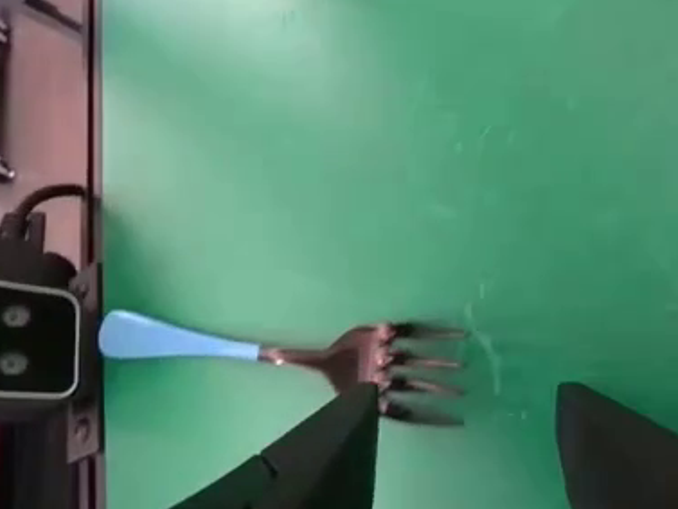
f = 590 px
left/right shift for the fork: 2.1 centimeters left.
the fork distance along gripper axis: 3.6 centimeters.
